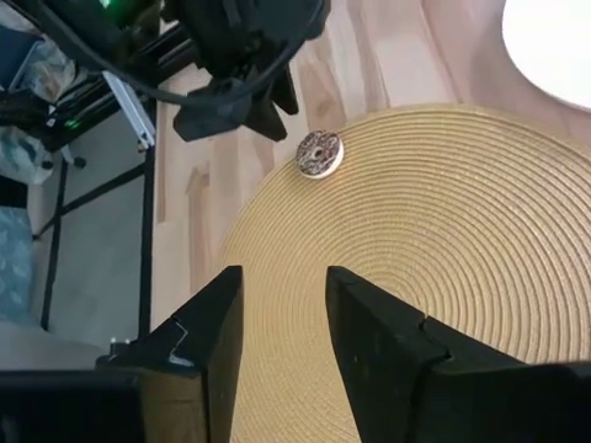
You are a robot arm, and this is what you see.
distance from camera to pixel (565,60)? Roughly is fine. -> ~321 mm
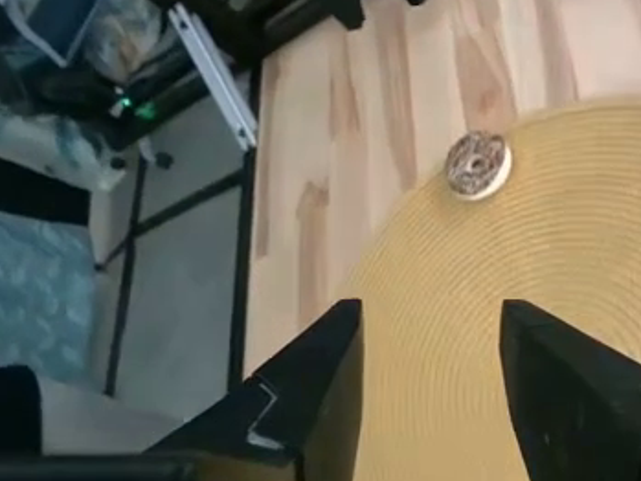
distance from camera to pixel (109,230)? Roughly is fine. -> ~2719 mm
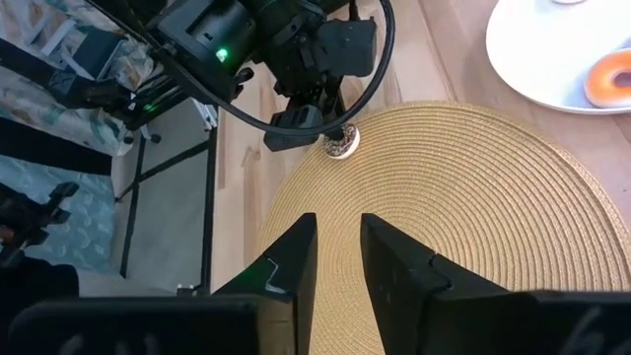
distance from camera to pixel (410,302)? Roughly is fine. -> ~66 mm
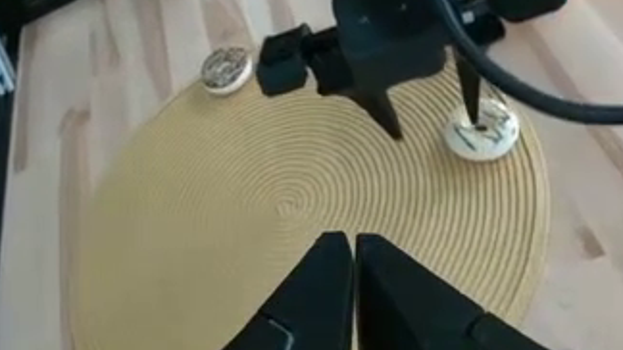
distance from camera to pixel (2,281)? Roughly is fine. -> ~535 mm
